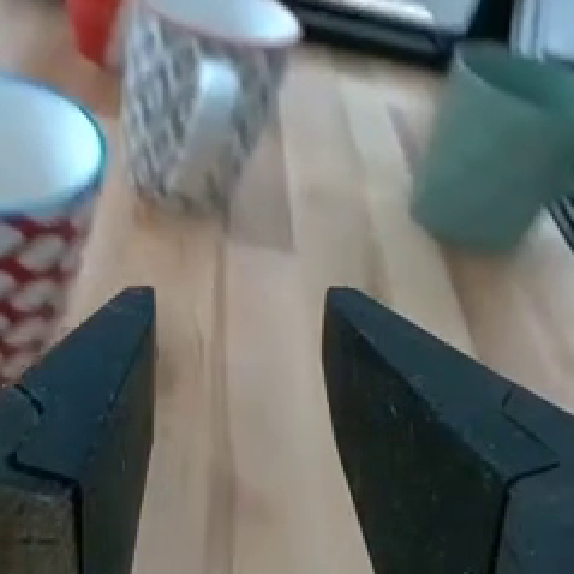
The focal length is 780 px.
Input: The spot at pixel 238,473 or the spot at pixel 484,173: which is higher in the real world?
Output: The spot at pixel 484,173.
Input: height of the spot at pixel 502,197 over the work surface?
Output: Approximately 40 mm.
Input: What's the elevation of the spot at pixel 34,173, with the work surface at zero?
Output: Approximately 90 mm.
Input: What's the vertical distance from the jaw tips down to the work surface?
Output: Approximately 164 mm.
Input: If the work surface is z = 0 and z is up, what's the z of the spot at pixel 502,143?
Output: Approximately 72 mm.
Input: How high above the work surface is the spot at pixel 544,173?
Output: Approximately 62 mm.
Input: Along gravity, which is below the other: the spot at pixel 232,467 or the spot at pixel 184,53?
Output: The spot at pixel 232,467.
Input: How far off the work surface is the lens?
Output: Approximately 236 mm.
